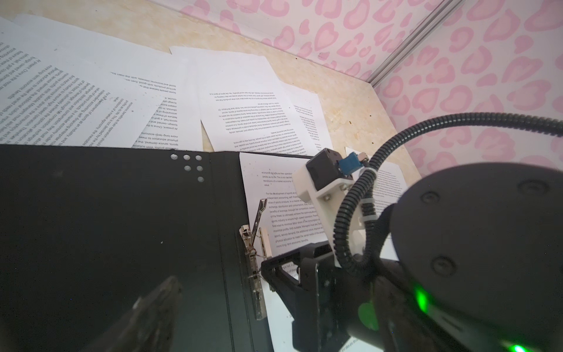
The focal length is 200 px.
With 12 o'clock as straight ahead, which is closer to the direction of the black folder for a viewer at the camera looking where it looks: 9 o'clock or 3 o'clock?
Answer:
9 o'clock
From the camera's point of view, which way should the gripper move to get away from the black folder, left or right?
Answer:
Right
